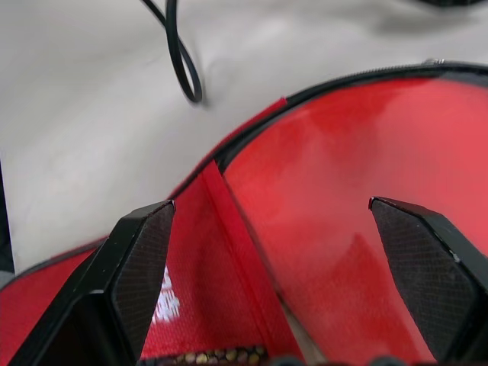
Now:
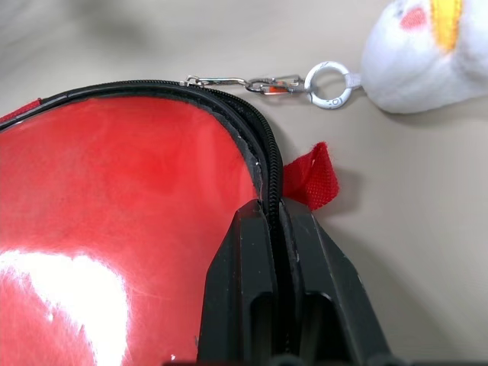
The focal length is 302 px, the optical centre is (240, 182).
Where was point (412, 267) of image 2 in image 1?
out of view
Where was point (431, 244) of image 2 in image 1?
out of view
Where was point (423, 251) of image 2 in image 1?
out of view
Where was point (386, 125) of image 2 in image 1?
out of view
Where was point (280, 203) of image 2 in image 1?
on the gripper
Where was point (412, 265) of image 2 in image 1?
out of view
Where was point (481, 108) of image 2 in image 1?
out of view
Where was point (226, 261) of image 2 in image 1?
on the gripper
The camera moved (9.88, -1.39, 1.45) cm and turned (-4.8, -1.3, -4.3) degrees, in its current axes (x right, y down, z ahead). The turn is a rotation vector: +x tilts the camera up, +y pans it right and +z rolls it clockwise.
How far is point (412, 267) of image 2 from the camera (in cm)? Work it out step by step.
Match in image 1: out of view, so can't triangulate
Depth ≈ 9.9 cm
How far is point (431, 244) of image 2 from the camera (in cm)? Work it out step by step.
Match in image 1: out of view, so can't triangulate
Depth ≈ 10.1 cm
